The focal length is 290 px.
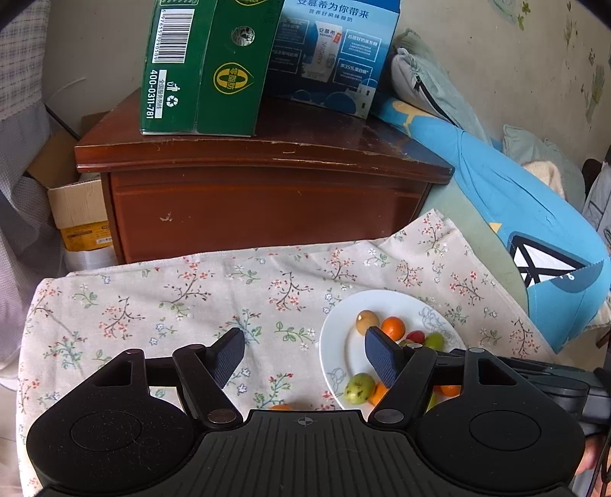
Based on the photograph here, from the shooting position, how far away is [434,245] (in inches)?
16.54

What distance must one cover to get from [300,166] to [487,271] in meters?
0.281

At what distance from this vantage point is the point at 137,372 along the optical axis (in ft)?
0.246

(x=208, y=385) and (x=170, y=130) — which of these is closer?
(x=208, y=385)

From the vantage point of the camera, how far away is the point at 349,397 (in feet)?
0.770

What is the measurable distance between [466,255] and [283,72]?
0.447m

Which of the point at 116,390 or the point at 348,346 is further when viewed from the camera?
the point at 348,346

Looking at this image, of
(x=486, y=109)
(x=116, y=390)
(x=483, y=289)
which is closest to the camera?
(x=116, y=390)

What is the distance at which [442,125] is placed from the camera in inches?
15.94

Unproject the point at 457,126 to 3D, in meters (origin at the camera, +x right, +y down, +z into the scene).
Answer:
(0.257, -0.234, 0.395)

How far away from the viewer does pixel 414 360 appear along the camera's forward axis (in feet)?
0.295

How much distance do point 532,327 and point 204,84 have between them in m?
0.457

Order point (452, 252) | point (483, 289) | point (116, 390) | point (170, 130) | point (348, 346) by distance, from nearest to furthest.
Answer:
point (116, 390), point (170, 130), point (348, 346), point (483, 289), point (452, 252)

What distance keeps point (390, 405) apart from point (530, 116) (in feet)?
4.508

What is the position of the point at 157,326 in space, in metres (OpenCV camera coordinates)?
(-0.160, 0.067, 0.273)

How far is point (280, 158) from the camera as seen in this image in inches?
11.10

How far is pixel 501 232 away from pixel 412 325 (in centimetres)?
17.8

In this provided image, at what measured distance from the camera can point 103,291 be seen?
10.91 inches

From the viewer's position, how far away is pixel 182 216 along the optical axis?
0.304 meters

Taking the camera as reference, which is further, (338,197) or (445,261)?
(445,261)

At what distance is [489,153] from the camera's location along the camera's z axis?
0.331 metres

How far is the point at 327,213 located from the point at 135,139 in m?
0.258

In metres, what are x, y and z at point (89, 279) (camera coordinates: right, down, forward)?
(-0.266, 0.018, 0.276)
